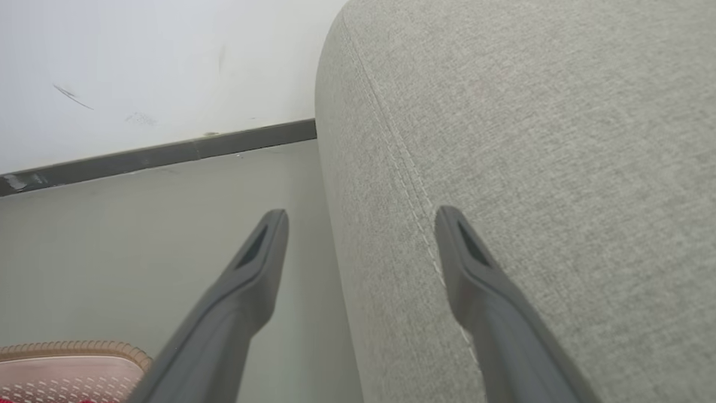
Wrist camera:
1. Which one is closer to the lens, the spot at pixel (x=374, y=234) or the spot at pixel (x=595, y=174), in this image?
The spot at pixel (x=595, y=174)
2. Say the depth of the spot at pixel (x=382, y=306).
174 mm
3. How much farther from the camera is the spot at pixel (x=310, y=107) than the spot at pixel (x=533, y=62)?
555 mm
4. How far from the spot at pixel (x=374, y=234) is the spot at pixel (x=130, y=192)?
689 mm
